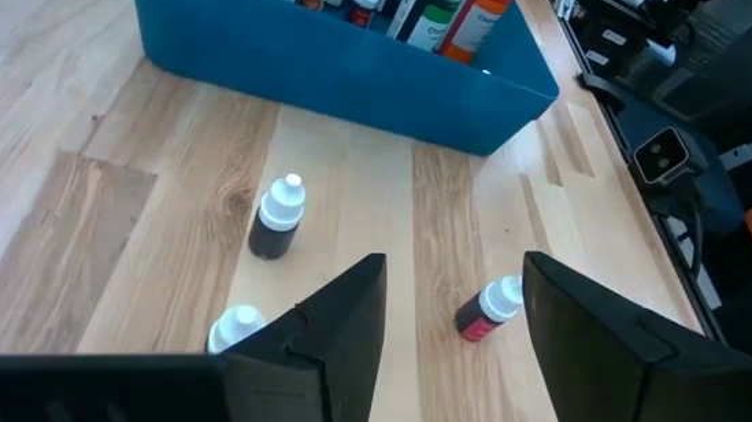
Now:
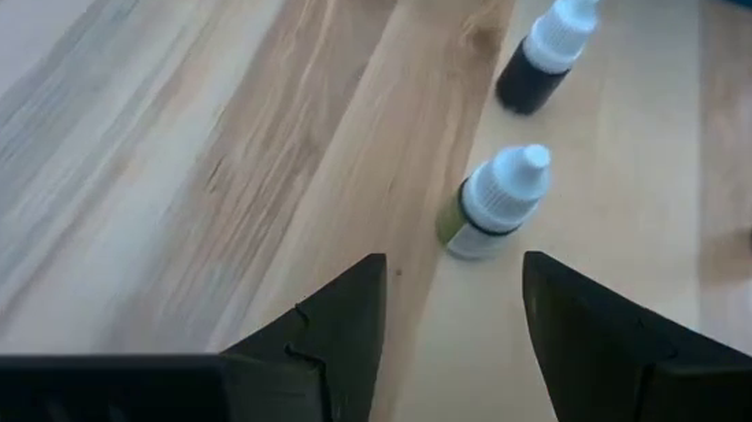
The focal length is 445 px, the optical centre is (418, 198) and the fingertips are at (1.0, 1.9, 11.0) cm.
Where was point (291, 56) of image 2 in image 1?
[48, 243]
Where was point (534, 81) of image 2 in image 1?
[274, 236]
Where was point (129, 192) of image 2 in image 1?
out of view
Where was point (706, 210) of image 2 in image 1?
[421, 305]
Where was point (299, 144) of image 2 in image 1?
[58, 325]
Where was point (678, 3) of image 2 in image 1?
[397, 147]
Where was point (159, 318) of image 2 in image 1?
out of view
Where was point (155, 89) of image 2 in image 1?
out of view
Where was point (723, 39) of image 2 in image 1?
[429, 171]
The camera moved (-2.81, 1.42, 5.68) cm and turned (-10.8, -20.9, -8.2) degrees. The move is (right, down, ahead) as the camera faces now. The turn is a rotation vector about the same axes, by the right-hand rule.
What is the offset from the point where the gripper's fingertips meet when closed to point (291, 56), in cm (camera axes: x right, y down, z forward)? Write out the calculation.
Match in image 1: (48, 243)
Lens distortion: small
Without the rotation = (48, 243) rotated by (10.8, 20.9, 8.2) degrees = (268, 124)
Parallax in y = 124 - 56 = 68 px
Pixels from centre = 124 - 198 = -74 px
Depth = (focal length * move down - pixels from centre * move ahead) / parallax = (445 * 1.42 - (-74) * 5.68) / 68 = (631.9 - (-420.32)) / 68 = 1052.22 / 68 = 15.5 cm
Right of the camera = (x - centre x) * depth / focal length = (291 - 418) * 15.5 / 445 = -4.4 cm
Down from the camera = (y - centre y) * depth / focal length = (56 - 198) * 15.5 / 445 = -4.9 cm
From the fingertips = (right, down, depth) - fingertips = (-4.4, -4.9, 15.5) - (1.0, 1.9, 11.0) = (-5.4, -6.8, 4.5) cm
Is that point where the fingertips would close? no
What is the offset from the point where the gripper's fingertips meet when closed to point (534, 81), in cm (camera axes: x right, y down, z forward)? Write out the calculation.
Match in image 1: (274, 236)
Lens distortion: small
Without the rotation = (274, 236) rotated by (10.8, 20.9, 8.2) degrees = (443, 143)
Parallax in x = 443 - 534 = -91 px
Pixels from centre = 443 - 418 = 25 px
Depth = (focal length * move right - pixels from centre * move ahead) / parallax = (445 * (-2.81) - 25 * 5.68) / (-91) = (-1250.45 - 142) / (-91) = -1392.45 / (-91) = 15.3 cm
Right of the camera = (x - centre x) * depth / focal length = (534 - 418) * 15.3 / 445 = 4.0 cm
Down from the camera = (y - centre y) * depth / focal length = (81 - 198) * 15.3 / 445 = -4.0 cm
From the fingertips = (right, down, depth) - fingertips = (4.0, -4.0, 15.3) - (1.0, 1.9, 11.0) = (3.0, -5.9, 4.3) cm
Is that point where the fingertips would close? no
